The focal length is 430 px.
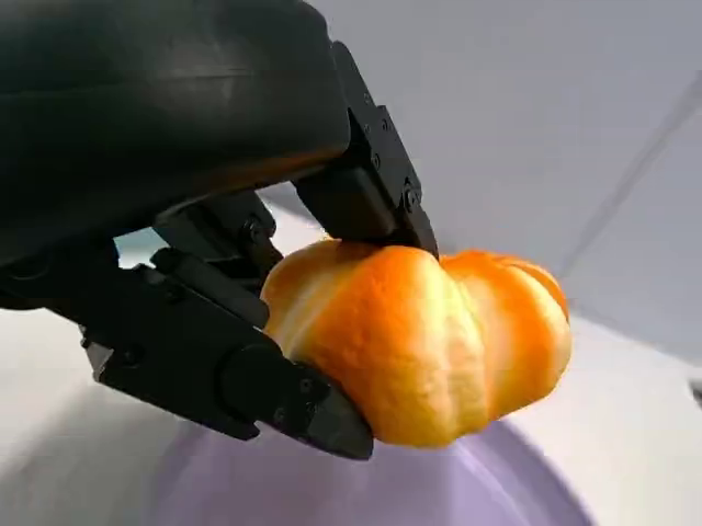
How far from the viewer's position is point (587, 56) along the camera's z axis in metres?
0.349

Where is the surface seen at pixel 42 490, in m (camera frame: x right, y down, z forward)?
(-0.119, 0.086, 0.162)

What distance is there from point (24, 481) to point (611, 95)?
1.483 feet

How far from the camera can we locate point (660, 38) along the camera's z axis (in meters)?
0.332

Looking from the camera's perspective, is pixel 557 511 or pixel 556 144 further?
pixel 556 144

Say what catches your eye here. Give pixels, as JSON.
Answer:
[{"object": "bread", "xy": [423, 334]}]

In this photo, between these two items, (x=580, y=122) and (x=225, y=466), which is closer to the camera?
(x=225, y=466)

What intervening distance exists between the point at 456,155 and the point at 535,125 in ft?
0.238

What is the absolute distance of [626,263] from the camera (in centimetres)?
42.6

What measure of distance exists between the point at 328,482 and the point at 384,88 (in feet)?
1.076

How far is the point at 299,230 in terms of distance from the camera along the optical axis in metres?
0.403

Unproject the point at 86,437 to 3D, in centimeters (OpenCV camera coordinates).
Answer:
(-11.6, 7.5, 18.3)

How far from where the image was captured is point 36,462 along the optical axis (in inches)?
6.65

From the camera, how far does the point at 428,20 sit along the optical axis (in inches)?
14.11

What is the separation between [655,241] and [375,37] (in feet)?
1.061

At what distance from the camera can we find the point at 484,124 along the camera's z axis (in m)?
0.391

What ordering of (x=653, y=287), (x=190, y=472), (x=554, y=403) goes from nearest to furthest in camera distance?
1. (x=190, y=472)
2. (x=554, y=403)
3. (x=653, y=287)

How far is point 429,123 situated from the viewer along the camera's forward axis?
0.399 m
